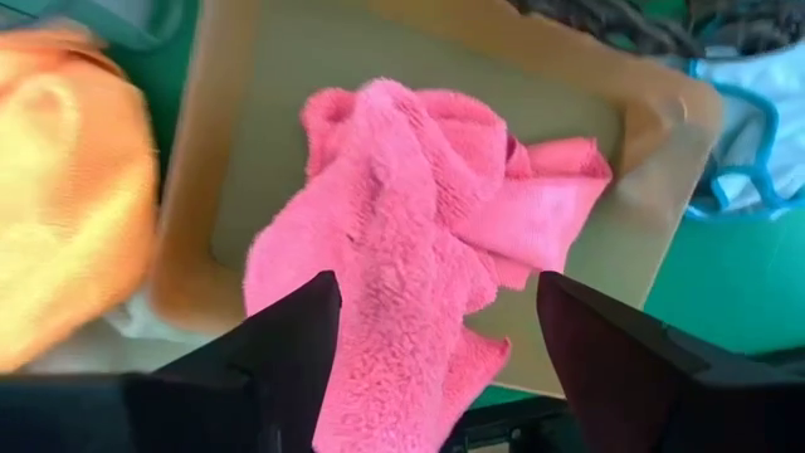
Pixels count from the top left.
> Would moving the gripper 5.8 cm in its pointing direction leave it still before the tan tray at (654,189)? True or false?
true
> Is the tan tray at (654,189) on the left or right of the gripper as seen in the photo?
right
